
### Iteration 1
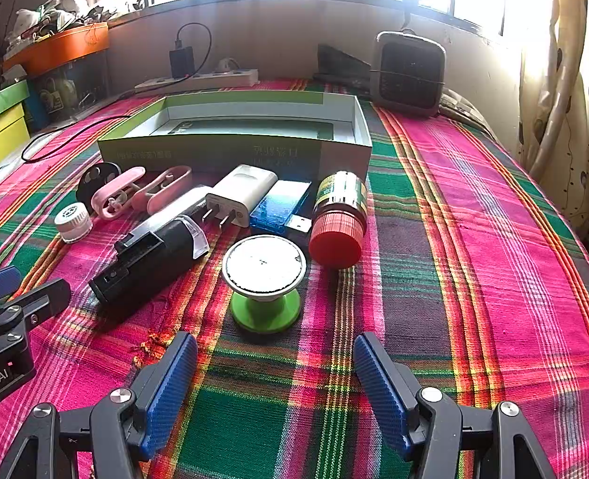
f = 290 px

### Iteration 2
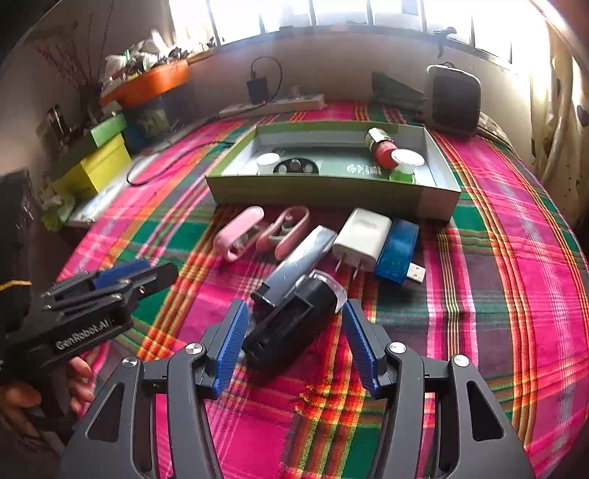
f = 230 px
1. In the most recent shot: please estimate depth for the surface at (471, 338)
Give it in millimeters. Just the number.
105
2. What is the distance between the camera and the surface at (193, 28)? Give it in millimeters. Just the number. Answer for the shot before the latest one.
494
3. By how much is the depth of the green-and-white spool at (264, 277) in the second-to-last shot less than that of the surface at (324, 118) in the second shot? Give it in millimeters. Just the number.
278
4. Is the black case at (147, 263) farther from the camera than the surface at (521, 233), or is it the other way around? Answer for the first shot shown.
surface at (521, 233)
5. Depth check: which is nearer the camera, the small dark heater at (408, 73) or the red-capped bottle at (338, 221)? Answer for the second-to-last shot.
red-capped bottle
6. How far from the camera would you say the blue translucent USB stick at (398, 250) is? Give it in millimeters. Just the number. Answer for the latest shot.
143
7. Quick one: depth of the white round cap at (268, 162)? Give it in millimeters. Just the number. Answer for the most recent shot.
238
